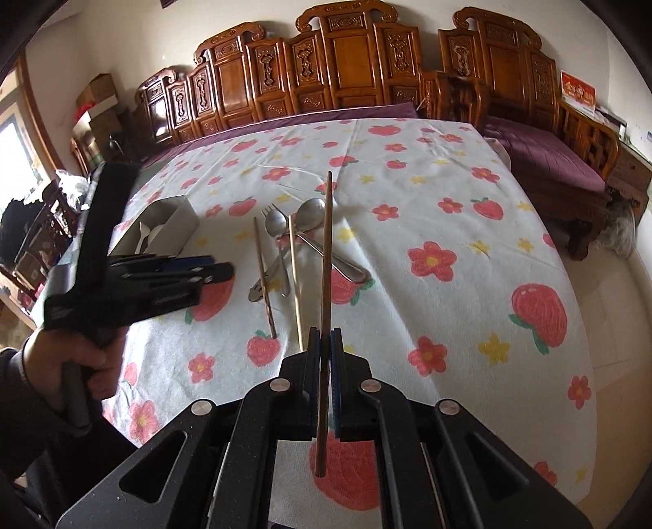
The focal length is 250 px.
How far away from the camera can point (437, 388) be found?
17.4cm

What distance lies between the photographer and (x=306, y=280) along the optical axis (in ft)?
0.88

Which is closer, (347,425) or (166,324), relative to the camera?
(347,425)

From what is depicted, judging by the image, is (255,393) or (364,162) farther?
(364,162)

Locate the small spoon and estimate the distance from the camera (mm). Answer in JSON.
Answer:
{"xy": [278, 240], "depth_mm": 320}

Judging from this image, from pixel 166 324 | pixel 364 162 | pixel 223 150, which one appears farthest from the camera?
pixel 223 150

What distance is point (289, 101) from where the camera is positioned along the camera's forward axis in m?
1.12

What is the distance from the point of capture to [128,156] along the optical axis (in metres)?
1.34

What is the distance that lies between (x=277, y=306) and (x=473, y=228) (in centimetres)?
25.6

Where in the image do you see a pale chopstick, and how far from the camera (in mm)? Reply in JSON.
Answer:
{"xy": [296, 281], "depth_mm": 267}

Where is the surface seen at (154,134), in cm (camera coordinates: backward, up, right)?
(-138.2, 109.2, -132.1)

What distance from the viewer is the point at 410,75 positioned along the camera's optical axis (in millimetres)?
883

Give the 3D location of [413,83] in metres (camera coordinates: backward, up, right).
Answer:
(-0.907, 0.937, 0.435)

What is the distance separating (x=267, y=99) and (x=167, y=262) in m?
1.35

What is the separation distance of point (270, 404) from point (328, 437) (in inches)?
5.19

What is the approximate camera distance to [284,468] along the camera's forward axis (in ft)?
0.50

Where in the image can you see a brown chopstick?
(325, 285)

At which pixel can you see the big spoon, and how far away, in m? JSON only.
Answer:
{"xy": [310, 214], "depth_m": 0.322}

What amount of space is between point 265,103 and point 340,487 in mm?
1554

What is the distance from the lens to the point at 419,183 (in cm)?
35.1

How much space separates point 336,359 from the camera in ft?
0.32
